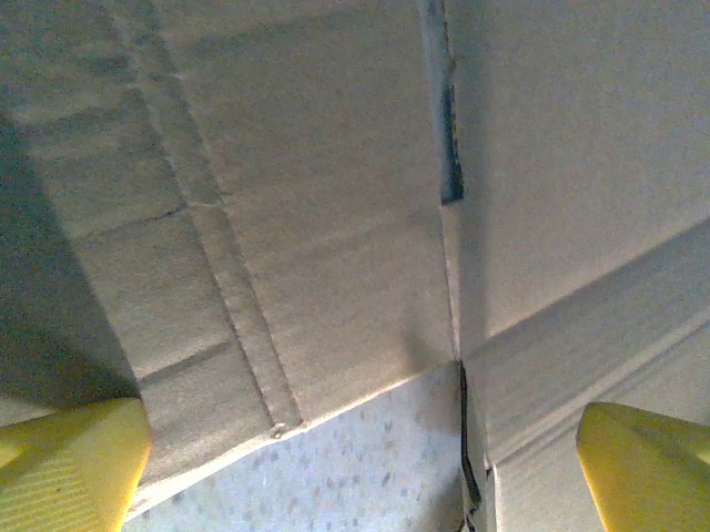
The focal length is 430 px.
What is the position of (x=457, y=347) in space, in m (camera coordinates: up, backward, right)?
(-0.026, -0.136, 0.032)

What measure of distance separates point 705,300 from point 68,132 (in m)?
0.258

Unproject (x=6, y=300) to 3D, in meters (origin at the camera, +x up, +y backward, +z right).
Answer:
(-0.006, -0.077, -0.063)

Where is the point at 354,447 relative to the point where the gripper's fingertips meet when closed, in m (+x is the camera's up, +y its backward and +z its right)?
(-0.020, -0.036, -0.001)

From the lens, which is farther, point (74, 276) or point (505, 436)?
point (505, 436)

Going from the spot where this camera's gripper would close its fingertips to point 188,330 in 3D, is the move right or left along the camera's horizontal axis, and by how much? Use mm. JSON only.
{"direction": "left", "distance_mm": 38}

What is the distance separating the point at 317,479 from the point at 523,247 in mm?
94

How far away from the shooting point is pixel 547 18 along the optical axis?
0.357ft

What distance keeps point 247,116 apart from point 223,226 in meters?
0.023

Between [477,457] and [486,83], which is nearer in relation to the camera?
[486,83]

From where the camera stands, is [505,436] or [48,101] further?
[505,436]

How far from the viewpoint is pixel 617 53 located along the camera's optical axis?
0.408 ft

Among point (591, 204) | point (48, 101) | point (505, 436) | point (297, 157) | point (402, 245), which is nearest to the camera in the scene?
point (48, 101)

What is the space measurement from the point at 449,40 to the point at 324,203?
4.7 centimetres

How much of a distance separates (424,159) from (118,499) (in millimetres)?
99

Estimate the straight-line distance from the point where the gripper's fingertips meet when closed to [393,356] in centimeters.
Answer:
3.3

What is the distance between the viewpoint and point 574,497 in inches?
8.38

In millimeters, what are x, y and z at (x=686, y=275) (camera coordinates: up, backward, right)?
(-4, -188, 146)

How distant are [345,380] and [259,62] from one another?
3.20 inches

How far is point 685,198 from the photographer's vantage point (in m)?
0.167

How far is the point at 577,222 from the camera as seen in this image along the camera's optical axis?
14.2 centimetres

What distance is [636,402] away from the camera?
0.208 m

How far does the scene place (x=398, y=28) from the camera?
92 mm

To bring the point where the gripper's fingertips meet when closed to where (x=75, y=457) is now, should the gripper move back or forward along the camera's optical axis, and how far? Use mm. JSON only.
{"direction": "back", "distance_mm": 21}

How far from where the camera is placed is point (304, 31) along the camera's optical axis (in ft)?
0.276

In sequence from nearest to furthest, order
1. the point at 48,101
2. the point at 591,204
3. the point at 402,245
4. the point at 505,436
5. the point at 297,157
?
the point at 48,101 < the point at 297,157 < the point at 402,245 < the point at 591,204 < the point at 505,436

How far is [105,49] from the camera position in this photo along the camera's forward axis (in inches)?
2.80
